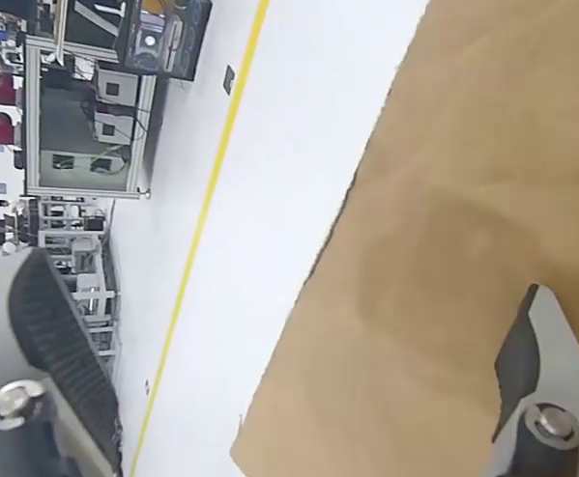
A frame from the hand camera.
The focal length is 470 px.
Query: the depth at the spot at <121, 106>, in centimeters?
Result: 321.2cm.
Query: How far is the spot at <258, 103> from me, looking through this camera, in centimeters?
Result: 208.0cm.
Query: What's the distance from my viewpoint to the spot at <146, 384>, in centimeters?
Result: 387.5cm.
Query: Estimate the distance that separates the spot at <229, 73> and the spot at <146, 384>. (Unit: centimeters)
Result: 272.5cm.
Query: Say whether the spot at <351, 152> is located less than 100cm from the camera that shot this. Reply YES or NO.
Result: NO.
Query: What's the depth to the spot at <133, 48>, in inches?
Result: 104.4in.
